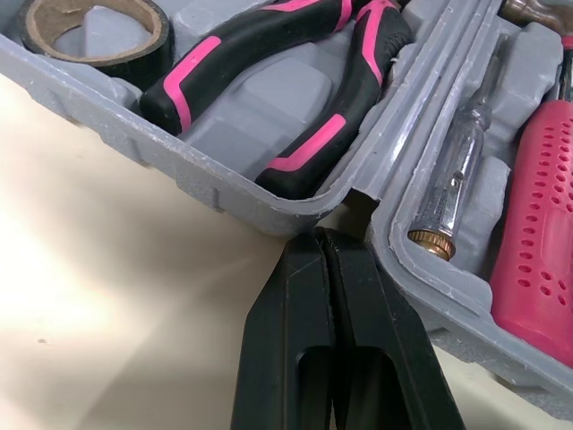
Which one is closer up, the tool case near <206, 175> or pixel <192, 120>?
tool case near <206, 175>
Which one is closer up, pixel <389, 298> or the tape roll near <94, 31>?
pixel <389, 298>
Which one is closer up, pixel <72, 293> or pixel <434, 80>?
pixel <72, 293>
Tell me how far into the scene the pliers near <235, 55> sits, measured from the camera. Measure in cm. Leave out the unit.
10.5
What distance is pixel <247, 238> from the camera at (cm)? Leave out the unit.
10.2
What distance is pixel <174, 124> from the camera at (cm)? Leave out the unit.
9.3
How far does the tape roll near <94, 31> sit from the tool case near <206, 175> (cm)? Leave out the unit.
6.6
